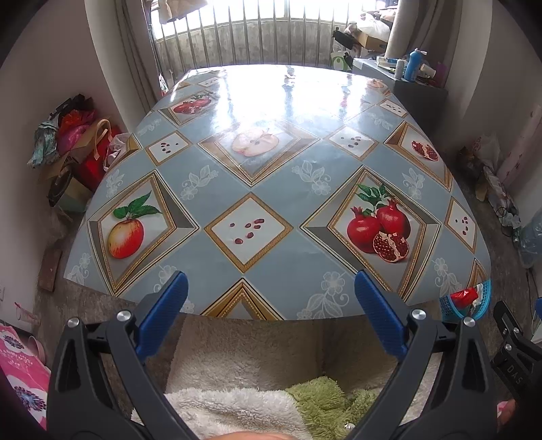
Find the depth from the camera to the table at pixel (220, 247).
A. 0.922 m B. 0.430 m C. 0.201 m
C. 0.201 m
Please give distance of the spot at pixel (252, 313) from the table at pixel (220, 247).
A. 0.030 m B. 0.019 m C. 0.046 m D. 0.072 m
D. 0.072 m
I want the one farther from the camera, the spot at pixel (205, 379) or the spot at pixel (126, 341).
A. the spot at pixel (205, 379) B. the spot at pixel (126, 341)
A. the spot at pixel (205, 379)
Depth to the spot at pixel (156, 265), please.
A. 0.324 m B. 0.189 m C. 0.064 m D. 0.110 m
B. 0.189 m
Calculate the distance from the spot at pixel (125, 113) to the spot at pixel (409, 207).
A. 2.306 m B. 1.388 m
B. 1.388 m
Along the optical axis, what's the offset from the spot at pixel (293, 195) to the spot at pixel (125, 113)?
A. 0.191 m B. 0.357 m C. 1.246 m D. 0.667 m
D. 0.667 m
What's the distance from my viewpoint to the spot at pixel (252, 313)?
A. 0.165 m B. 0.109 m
A. 0.165 m
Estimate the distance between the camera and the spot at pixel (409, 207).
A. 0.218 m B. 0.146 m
A. 0.218 m
